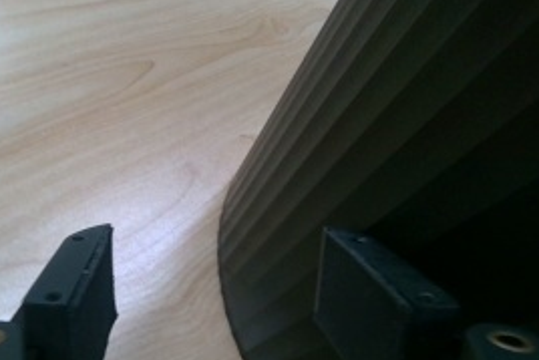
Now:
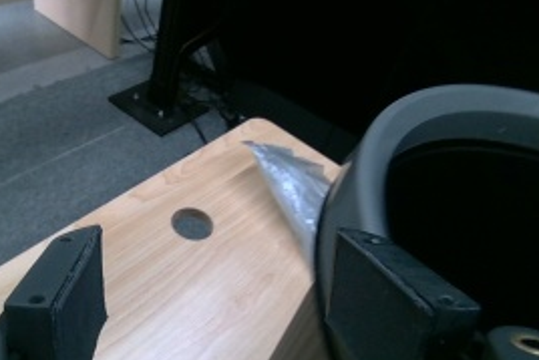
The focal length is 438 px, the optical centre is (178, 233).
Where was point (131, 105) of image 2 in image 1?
out of view
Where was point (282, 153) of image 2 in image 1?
out of view
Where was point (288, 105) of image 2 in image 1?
out of view
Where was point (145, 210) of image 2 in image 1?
out of view
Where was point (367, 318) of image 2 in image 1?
on the gripper
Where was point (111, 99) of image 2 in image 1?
out of view
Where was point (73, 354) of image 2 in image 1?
on the gripper
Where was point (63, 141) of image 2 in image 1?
out of view
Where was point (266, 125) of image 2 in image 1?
out of view
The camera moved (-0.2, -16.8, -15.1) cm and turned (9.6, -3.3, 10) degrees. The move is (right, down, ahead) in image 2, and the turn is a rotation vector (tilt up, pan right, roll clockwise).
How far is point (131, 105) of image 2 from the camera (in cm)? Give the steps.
Match in image 1: out of view, so can't triangulate
Estimated depth ≈ 173.1 cm
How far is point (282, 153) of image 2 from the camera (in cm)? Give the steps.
Match in image 1: out of view, so can't triangulate
Estimated depth ≈ 56.0 cm
